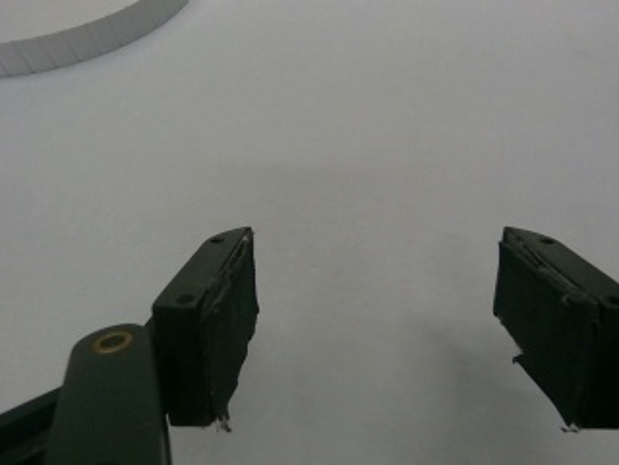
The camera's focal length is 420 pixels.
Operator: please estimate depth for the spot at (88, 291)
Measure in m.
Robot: I'd say 0.138 m.
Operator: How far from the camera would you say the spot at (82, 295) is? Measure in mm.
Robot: It's about 137 mm away.
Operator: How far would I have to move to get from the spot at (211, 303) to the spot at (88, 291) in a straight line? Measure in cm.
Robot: That's roughly 8.5 cm.
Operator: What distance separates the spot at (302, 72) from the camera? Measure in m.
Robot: Somewhere near 0.193 m.
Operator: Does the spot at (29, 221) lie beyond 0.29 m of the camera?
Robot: No
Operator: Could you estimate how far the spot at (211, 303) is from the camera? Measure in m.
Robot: 0.072 m or so.
